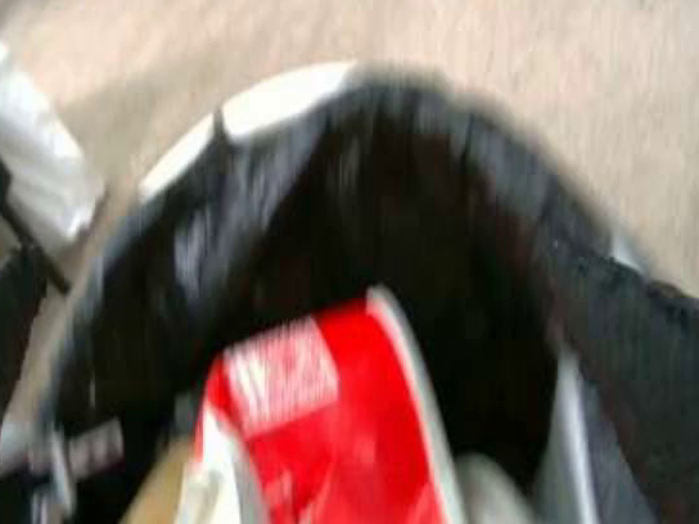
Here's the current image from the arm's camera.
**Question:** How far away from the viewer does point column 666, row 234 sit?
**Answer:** 633 millimetres

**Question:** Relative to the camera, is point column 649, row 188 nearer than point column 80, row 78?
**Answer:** yep

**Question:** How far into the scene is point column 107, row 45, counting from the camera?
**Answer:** 1744 millimetres

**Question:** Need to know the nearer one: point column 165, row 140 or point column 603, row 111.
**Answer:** point column 603, row 111

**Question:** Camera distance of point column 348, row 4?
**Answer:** 1184 millimetres

